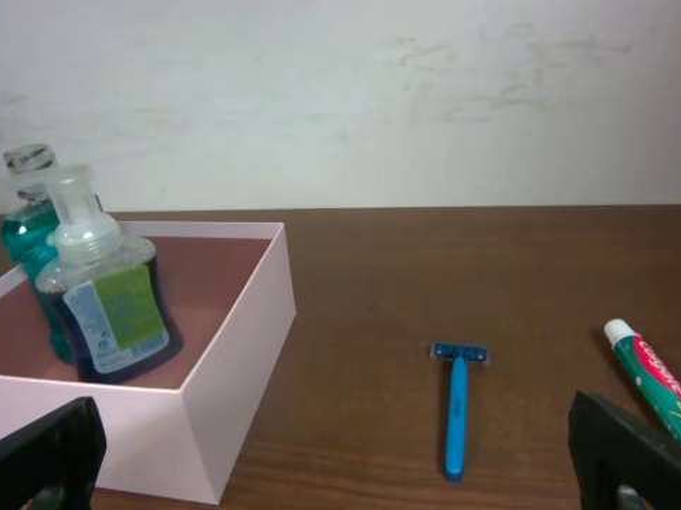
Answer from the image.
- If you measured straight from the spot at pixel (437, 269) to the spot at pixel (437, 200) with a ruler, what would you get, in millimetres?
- roughly 166 mm
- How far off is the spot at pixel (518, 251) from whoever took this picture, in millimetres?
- roughly 501 mm
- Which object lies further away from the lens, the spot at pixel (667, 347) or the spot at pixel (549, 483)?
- the spot at pixel (667, 347)
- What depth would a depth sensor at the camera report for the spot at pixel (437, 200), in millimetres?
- roughly 614 mm
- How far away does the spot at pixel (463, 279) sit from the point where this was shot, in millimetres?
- roughly 457 mm
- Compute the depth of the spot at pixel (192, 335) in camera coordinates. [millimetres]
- roughly 405 mm
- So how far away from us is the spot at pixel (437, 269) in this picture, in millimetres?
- roughly 476 mm
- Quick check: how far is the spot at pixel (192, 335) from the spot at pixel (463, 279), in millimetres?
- roughly 262 mm
